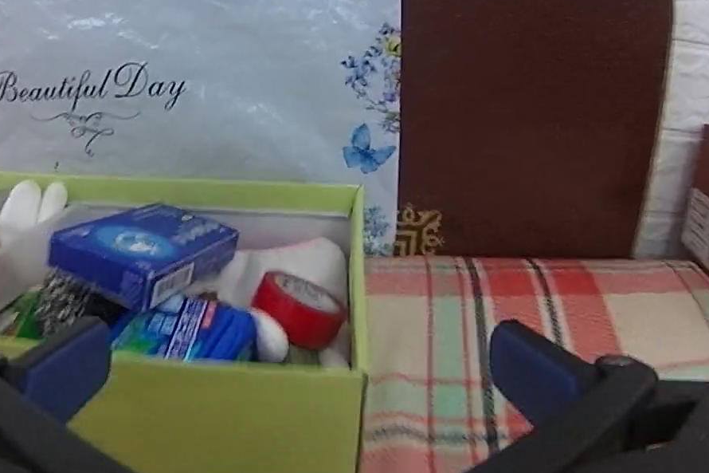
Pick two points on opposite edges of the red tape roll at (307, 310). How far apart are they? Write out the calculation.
True size ≈ 4.2 cm
Edges: (257, 290), (338, 331)
Size in the image = √((338 − 257)² + (331 − 290)²) = 91 px
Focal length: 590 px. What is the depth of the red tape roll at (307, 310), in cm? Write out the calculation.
Distance from the camera = focal length × true size ÷ size in the image = 590 × 4.2 ÷ 91 = 27.2 cm
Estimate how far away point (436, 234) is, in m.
0.447
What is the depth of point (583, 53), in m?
0.384
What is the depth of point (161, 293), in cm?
25.4
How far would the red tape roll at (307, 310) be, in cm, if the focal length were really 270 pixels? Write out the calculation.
Distance from the camera = focal length × true size ÷ size in the image = 270 × 4.2 ÷ 91 = 12.5 cm
